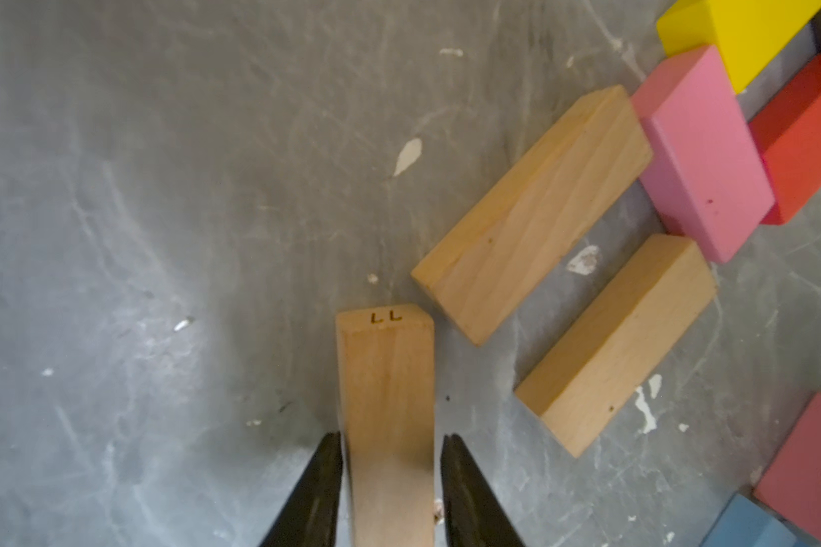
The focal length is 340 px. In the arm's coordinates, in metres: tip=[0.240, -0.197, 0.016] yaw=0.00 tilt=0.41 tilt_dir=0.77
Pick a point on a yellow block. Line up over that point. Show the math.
Yellow block: at (743, 12)
Spot straight below the gripper: (387, 452)
Offset right in the image ≈ 0.107 m
Offset up in the image ≈ 0.116 m
Image right, in the arm's axes = (cos(yaw), sin(yaw)) = (cos(0.00), sin(0.00)) = (1.000, 0.000)
Image up, in the arm's axes = (-sin(yaw), cos(yaw)) = (0.000, 1.000)
Move = offset right × image right + offset up × image up = 0.107 × (1.000, 0.000) + 0.116 × (0.000, 1.000) = (0.107, 0.116) m
Goal = tip + move = (0.240, -0.197) + (0.107, 0.116) = (0.347, -0.081) m
Length of the move = √(0.107² + 0.116²) = 0.158 m
Lined up before the move (within 0.02 m)? 0.158 ≥ 0.02, so no
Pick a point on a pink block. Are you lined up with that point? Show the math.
Pink block: at (702, 179)
Spot straight below the gripper: (387, 452)
Offset right in the image ≈ 0.102 m
Offset up in the image ≈ 0.071 m
Image right, in the arm's axes = (cos(yaw), sin(yaw)) = (cos(0.00), sin(0.00)) = (1.000, 0.000)
Image up, in the arm's axes = (-sin(yaw), cos(yaw)) = (0.000, 1.000)
Move = offset right × image right + offset up × image up = 0.102 × (1.000, 0.000) + 0.071 × (0.000, 1.000) = (0.102, 0.071) m
Goal = tip + move = (0.240, -0.197) + (0.102, 0.071) = (0.342, -0.126) m
Length of the move = √(0.102² + 0.071²) = 0.124 m
Lined up (within 0.02 m)? 0.124 ≥ 0.02, so no
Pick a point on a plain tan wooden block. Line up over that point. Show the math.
Plain tan wooden block: at (656, 296)
Spot straight below the gripper: (387, 452)
Offset right in the image ≈ 0.090 m
Offset up in the image ≈ 0.036 m
Image right, in the arm's axes = (cos(yaw), sin(yaw)) = (cos(0.00), sin(0.00)) = (1.000, 0.000)
Image up, in the arm's axes = (-sin(yaw), cos(yaw)) = (0.000, 1.000)
Move = offset right × image right + offset up × image up = 0.090 × (1.000, 0.000) + 0.036 × (0.000, 1.000) = (0.090, 0.036) m
Goal = tip + move = (0.240, -0.197) + (0.090, 0.036) = (0.330, -0.161) m
Length of the move = √(0.090² + 0.036²) = 0.097 m
Lined up before the move (within 0.02 m)? 0.097 ≥ 0.02, so no
